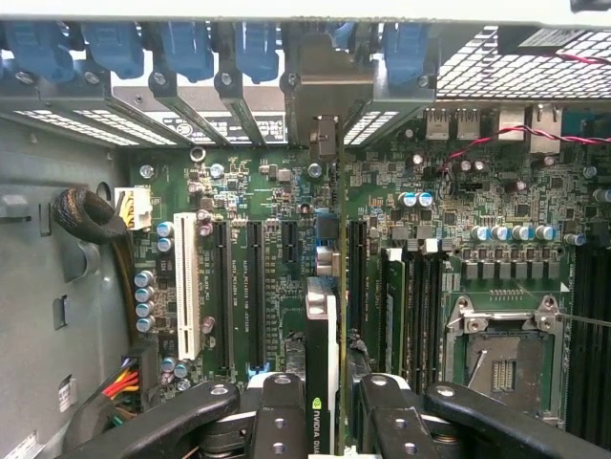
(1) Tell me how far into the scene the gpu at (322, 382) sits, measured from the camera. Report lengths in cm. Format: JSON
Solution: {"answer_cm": 12.9}
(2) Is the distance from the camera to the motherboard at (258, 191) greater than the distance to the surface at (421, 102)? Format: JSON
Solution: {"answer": true}
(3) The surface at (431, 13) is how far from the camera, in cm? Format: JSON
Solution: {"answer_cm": 7.5}
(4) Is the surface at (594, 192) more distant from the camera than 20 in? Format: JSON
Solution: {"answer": false}
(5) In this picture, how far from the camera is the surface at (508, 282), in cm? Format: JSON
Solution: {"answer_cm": 23.5}
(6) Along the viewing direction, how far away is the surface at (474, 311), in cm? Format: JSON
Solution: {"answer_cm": 23.5}
